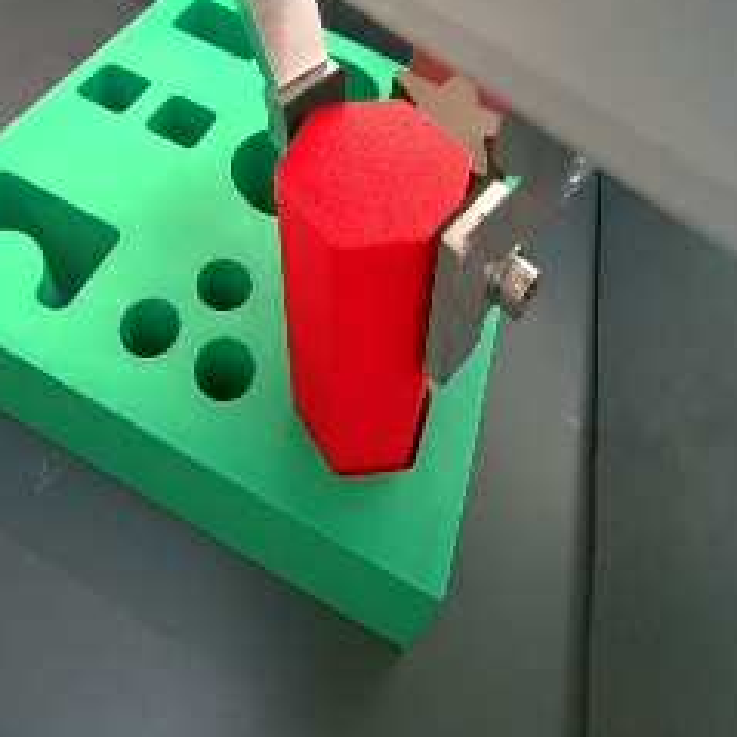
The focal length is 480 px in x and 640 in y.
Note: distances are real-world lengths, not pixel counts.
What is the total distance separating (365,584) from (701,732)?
12.0cm

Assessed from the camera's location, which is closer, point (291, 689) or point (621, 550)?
point (291, 689)

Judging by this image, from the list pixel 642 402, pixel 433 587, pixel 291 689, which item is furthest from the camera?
pixel 642 402

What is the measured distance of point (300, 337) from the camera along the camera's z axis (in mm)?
144

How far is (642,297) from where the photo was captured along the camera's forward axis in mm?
281

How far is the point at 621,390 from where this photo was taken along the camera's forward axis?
0.258 metres

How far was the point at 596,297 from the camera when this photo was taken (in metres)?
0.313

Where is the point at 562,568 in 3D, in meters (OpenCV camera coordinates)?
(0.089, 0.069, 0.221)

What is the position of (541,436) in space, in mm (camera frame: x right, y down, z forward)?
(90, 27, 254)

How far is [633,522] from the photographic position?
21.6 centimetres

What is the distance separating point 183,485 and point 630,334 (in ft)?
0.792

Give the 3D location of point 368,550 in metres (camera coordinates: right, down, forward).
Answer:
(0.000, 0.044, 0.156)

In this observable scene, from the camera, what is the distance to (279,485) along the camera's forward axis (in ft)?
0.526

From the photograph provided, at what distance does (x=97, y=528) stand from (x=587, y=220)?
33.6 cm

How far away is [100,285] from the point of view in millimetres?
183

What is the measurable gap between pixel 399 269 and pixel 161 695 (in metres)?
0.144

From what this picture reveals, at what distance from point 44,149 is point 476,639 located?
0.247m

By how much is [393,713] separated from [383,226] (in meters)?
0.141

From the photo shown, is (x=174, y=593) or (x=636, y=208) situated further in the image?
(x=636, y=208)

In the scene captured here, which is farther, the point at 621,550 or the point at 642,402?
the point at 642,402

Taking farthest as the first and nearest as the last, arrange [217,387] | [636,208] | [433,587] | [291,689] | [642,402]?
[636,208]
[642,402]
[217,387]
[291,689]
[433,587]

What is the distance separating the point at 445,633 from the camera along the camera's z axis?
19.8 cm

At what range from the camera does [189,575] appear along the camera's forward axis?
0.620 feet
